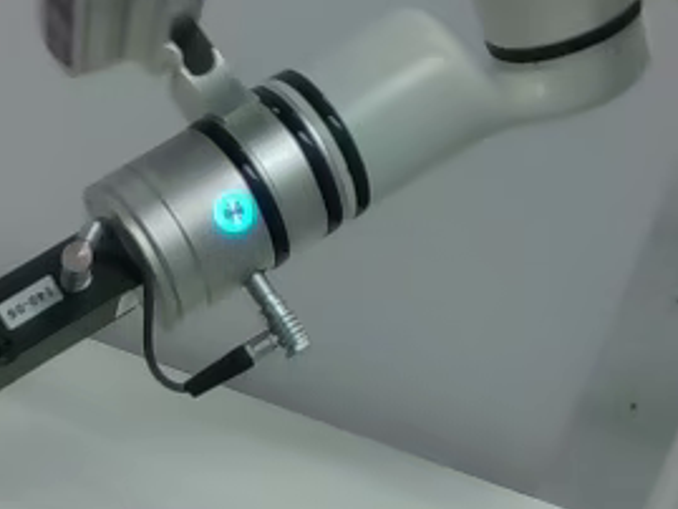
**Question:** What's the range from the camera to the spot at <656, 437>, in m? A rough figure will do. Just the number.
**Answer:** 2.11

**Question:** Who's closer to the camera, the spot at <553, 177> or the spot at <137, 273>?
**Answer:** spot at <137, 273>

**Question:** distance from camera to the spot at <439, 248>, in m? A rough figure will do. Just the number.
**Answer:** 0.82

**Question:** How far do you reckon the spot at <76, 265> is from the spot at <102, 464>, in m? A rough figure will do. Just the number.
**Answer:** 0.20

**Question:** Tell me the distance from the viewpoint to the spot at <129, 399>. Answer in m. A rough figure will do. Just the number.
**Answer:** 0.74

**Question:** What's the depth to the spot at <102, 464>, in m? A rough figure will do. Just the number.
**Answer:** 0.65

